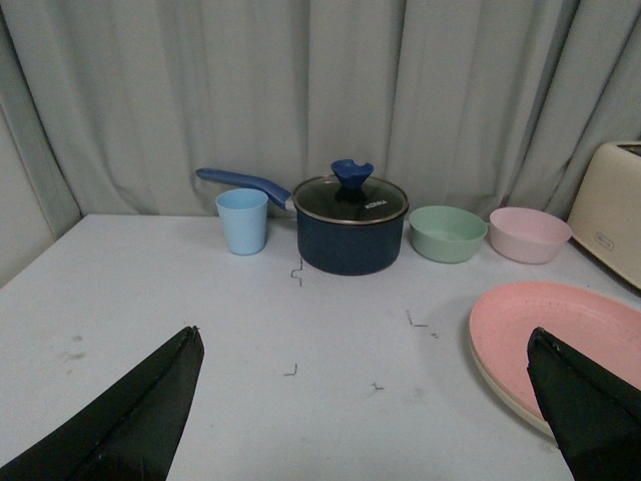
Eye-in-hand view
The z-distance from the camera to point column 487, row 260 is 61.7 cm.
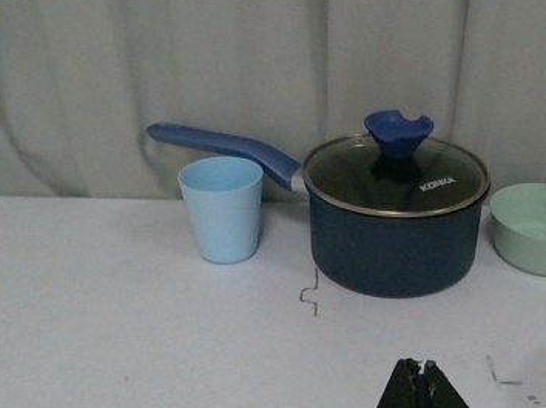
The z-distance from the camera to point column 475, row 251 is 56.9 cm.
